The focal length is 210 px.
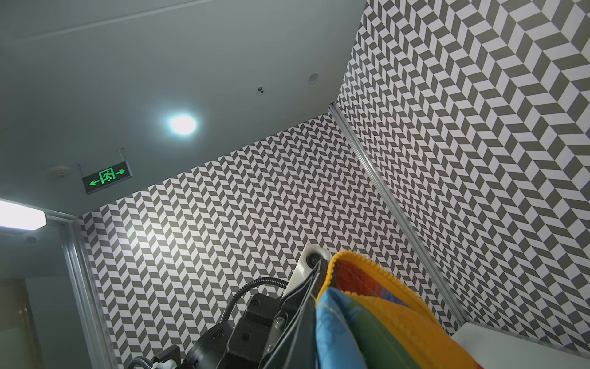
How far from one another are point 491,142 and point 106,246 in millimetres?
1073

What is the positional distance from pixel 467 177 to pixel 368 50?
432 millimetres

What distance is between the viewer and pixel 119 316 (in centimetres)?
59.3

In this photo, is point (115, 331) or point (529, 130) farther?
point (115, 331)

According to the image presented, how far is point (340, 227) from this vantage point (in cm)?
77.6

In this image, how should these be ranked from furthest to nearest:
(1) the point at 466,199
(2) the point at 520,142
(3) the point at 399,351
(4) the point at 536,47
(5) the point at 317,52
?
(5) the point at 317,52
(1) the point at 466,199
(2) the point at 520,142
(4) the point at 536,47
(3) the point at 399,351

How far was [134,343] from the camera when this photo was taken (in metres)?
0.583

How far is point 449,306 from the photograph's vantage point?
2.497 ft

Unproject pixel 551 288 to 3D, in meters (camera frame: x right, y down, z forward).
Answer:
(0.547, 0.203, 0.469)

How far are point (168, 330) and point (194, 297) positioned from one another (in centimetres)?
10.1

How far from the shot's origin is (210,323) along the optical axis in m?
0.627

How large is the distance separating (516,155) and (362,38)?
1.588ft

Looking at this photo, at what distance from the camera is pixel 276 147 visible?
0.808m

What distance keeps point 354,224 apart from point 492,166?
1.449 ft

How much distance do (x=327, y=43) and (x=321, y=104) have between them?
24.3cm

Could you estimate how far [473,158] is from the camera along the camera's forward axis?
0.488 meters

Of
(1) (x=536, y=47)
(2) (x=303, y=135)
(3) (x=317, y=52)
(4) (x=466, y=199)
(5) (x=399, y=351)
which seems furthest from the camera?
(2) (x=303, y=135)

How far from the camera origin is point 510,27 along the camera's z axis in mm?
337

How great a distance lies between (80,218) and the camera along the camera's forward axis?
0.631m

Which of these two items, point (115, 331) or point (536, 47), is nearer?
point (536, 47)

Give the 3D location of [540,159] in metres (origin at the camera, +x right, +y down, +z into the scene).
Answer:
(0.421, -0.063, 0.381)

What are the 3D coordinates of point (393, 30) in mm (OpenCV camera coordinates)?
(196, -385, 511)

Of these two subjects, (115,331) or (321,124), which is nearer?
(115,331)
